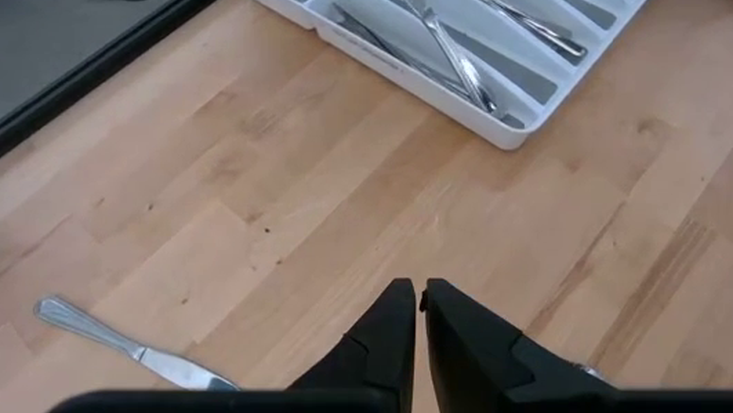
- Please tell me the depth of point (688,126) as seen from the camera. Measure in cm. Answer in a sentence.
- Its depth is about 41.1 cm.
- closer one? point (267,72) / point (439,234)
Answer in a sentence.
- Point (439,234) is in front.
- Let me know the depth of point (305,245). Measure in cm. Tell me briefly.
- Approximately 38.7 cm.
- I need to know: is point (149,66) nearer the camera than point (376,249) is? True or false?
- false
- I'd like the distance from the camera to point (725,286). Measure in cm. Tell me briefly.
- About 34.3 cm from the camera.
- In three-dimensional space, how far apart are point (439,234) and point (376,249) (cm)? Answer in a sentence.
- My estimate is 5.6 cm.
